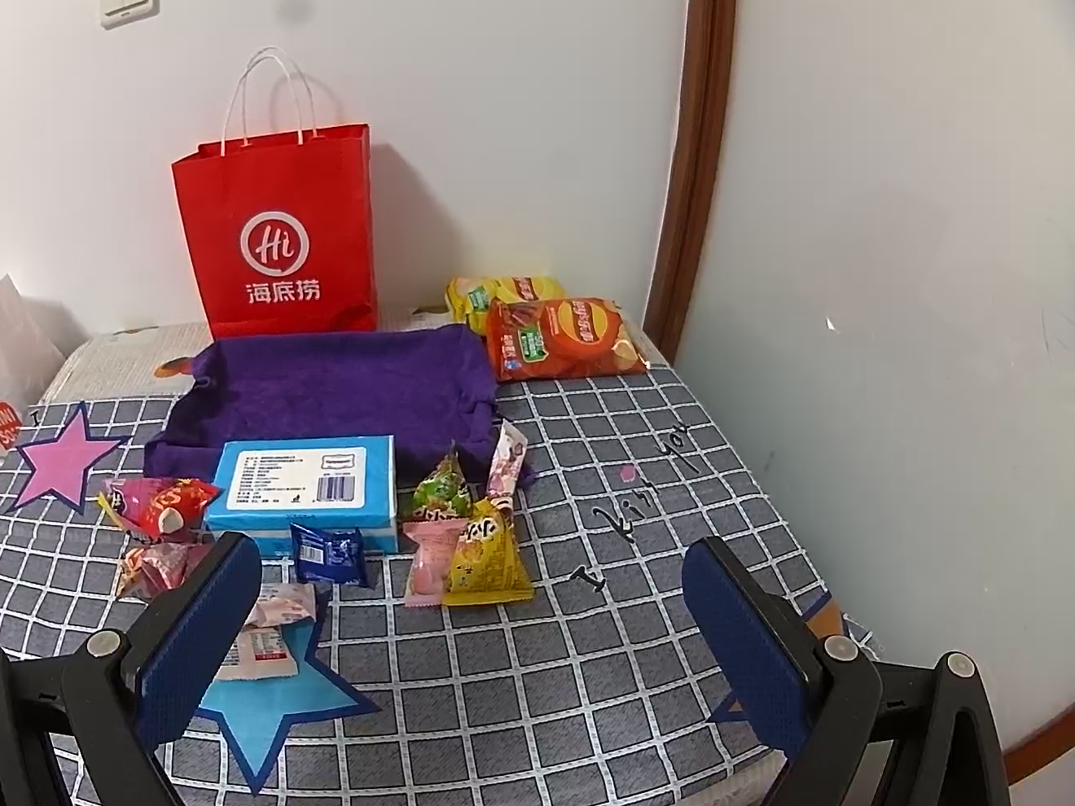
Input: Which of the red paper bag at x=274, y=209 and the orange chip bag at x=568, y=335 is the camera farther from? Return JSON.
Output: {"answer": "orange chip bag"}
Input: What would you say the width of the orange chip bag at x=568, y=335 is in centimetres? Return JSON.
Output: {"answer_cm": 9.8}
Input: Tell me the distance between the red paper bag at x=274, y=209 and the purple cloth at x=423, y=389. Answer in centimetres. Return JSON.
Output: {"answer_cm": 26.8}
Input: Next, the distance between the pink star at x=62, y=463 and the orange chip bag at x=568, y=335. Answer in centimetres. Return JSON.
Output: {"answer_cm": 62.8}
